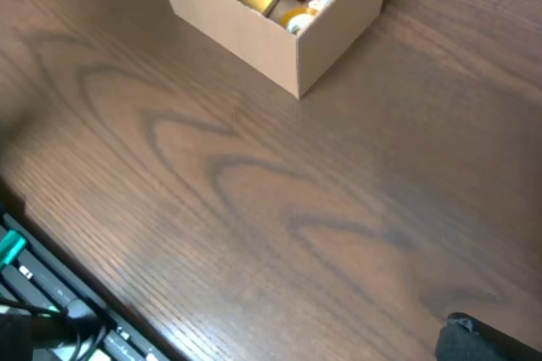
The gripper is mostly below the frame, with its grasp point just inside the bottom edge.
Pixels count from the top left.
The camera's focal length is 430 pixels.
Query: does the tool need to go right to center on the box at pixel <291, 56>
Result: Yes.
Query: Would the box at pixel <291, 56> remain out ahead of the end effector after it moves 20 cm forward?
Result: Yes.
